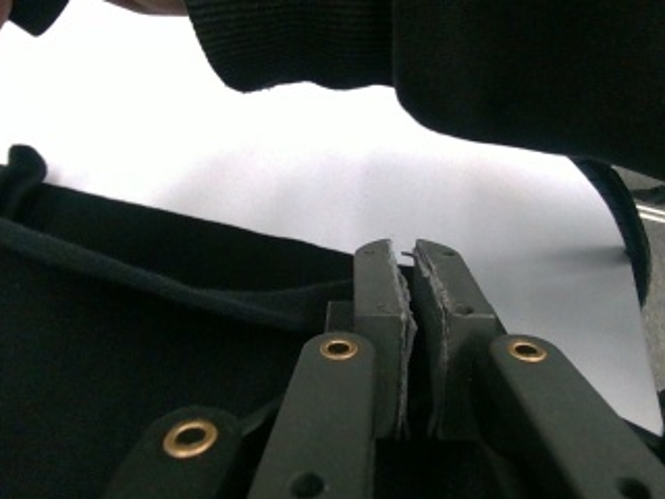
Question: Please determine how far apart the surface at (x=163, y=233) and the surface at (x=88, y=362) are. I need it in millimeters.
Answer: Roughly 65 mm.

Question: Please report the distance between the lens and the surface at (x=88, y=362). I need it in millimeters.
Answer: The depth is 171 mm.

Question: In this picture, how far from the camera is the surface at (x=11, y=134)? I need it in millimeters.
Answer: That's 249 mm.

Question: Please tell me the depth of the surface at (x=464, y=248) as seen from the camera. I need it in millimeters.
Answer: It's roughly 218 mm from the lens.

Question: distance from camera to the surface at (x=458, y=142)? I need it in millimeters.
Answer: Its depth is about 268 mm.

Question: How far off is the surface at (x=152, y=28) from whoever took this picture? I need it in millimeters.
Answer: Looks like 324 mm.

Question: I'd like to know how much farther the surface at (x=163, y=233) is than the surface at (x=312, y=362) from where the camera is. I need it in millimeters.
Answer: 141 mm farther.

